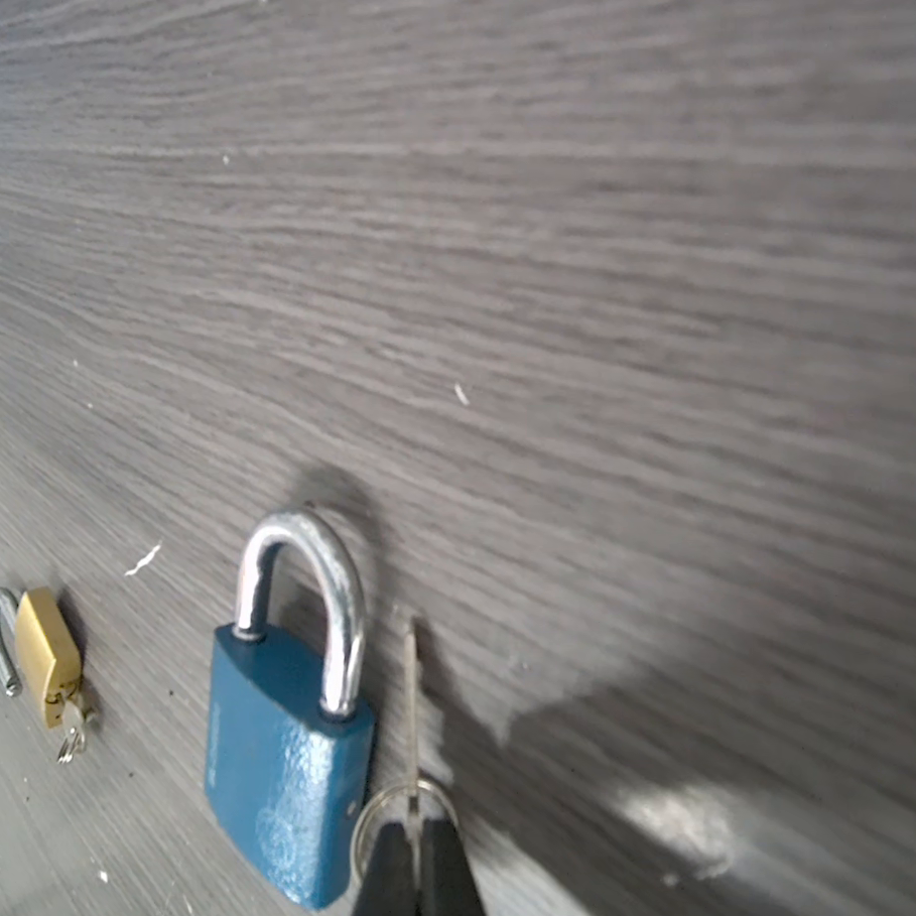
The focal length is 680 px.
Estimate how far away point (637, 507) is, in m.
0.081
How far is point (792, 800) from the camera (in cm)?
7.2
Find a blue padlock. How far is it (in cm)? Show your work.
Pixel: (291, 720)
Endpoints: (281, 890), (304, 511)
Apparent span = √((304 - 281)² + (890 - 511)²) = 380 px
Actual span ≈ 6.3 cm
Depth = focal length × actual span / apparent span = 680 × 6.3 / 380 = 11.3 cm
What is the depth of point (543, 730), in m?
0.094
